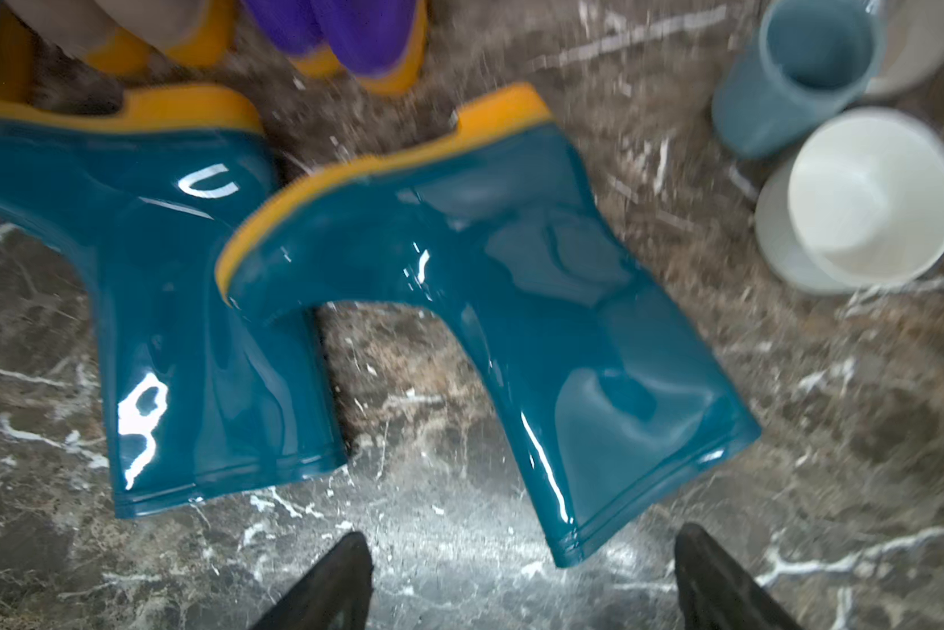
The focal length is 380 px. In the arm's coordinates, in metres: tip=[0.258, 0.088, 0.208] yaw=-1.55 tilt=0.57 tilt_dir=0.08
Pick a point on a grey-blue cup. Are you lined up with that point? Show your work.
Grey-blue cup: at (806, 67)
Spot straight below the gripper: (533, 440)
Error right in the image ≈ 0.196 m
Error up in the image ≈ 0.245 m
Image right, in the arm's axes = (cos(yaw), sin(yaw)) = (cos(-1.55), sin(-1.55)) = (0.021, -1.000)
Image up, in the arm's axes = (-sin(yaw), cos(yaw)) = (1.000, 0.021)
Move = error right × image right + error up × image up = 0.196 × (0.021, -1.000) + 0.245 × (1.000, 0.021) = (0.249, -0.191) m
Target = tip + move = (0.258, 0.088) + (0.249, -0.191) = (0.507, -0.103) m
Distance to move = √(0.249² + (-0.191)²) = 0.314 m
Lined up (within 0.02 m)? 0.314 ≥ 0.02, so no
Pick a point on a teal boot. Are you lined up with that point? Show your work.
Teal boot: at (465, 228)
Spot straight below the gripper: (533, 440)
Error right in the image ≈ -0.045 m
Error up in the image ≈ 0.128 m
Image right, in the arm's axes = (cos(yaw), sin(yaw)) = (cos(-1.55), sin(-1.55)) = (0.021, -1.000)
Image up, in the arm's axes = (-sin(yaw), cos(yaw)) = (1.000, 0.021)
Move = error right × image right + error up × image up = -0.045 × (0.021, -1.000) + 0.128 × (1.000, 0.021) = (0.127, 0.048) m
Target = tip + move = (0.258, 0.088) + (0.127, 0.048) = (0.385, 0.136) m
Distance to move = √(0.127² + 0.048²) = 0.136 m
Lined up (within 0.02 m)? 0.136 ≥ 0.02, so no
